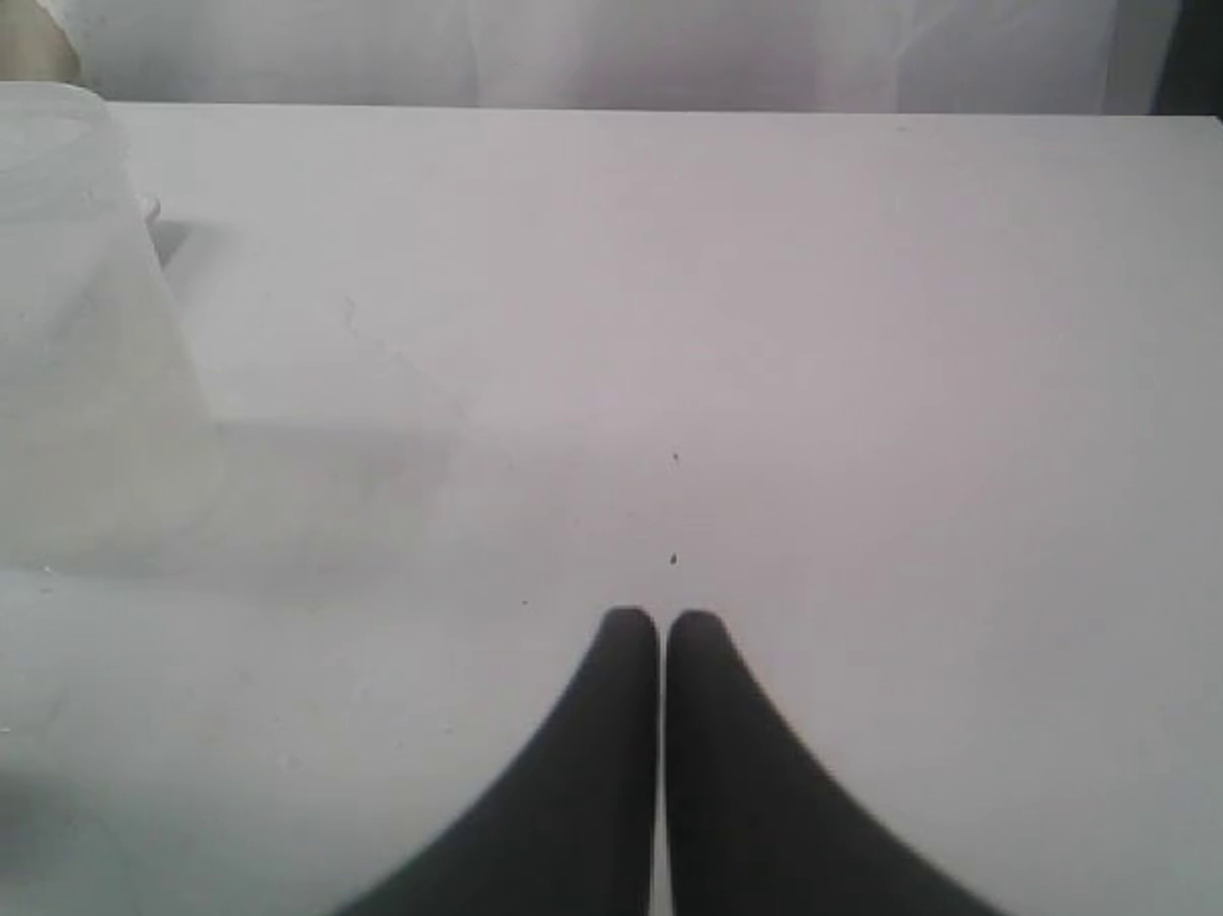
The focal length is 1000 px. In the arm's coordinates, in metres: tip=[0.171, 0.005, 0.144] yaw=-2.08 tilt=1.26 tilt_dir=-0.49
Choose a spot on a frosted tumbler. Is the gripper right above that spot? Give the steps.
Frosted tumbler: at (92, 328)
Spot straight below the gripper: below the image
Error right in the image ≈ -0.170 m
Error up in the image ≈ 0.188 m
Image right, in the arm's axes = (cos(yaw), sin(yaw)) = (cos(-2.08), sin(-2.08)) = (-0.487, -0.873)
Image up, in the arm's axes = (-sin(yaw), cos(yaw)) = (0.873, -0.487)
Move = error right * image right + error up * image up = -0.170 * (-0.487, -0.873) + 0.188 * (0.873, -0.487) = (0.247, 0.057) m
New position = tip + move = (0.171, 0.005) + (0.247, 0.057) = (0.418, 0.062) m
Length of the move = sqrt(0.247^2 + 0.057^2) = 0.253 m
Lined up (within 0.02 m)? 0.253 >= 0.02, so no
